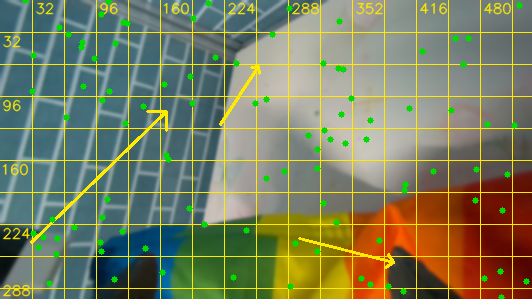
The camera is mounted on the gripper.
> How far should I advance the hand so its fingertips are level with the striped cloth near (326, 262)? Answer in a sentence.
It's 3 centimetres.
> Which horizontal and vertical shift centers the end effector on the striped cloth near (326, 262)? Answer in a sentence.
Shift 4 centimetres to the right and 5 centimetres down.
